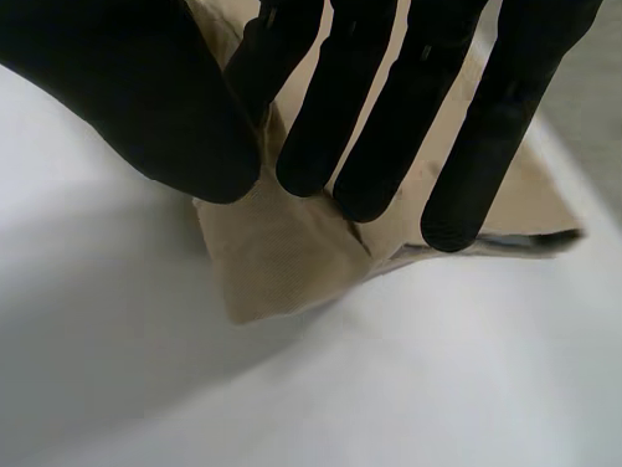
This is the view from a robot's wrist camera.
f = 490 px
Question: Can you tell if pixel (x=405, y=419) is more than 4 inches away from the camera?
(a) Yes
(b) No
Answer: (a) Yes

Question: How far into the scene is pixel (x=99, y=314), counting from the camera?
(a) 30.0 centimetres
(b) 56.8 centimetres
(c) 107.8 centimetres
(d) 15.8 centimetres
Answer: (d) 15.8 centimetres

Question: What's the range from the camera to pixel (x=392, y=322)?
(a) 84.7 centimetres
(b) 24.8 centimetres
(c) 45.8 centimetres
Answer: (b) 24.8 centimetres

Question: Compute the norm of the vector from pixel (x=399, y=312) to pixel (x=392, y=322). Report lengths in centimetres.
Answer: 0.9 centimetres

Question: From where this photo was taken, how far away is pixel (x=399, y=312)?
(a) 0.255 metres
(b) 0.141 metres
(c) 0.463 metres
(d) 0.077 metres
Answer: (a) 0.255 metres

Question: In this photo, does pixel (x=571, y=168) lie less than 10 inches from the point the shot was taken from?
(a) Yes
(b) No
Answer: (b) No

